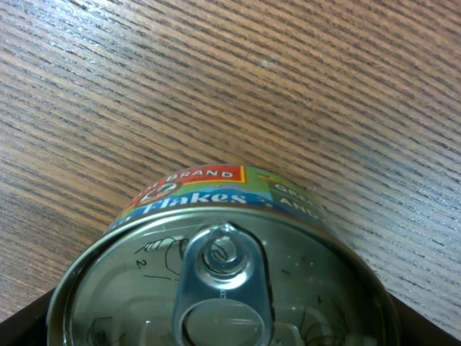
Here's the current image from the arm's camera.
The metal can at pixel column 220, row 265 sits 3.8 centimetres from the gripper's fingertips.
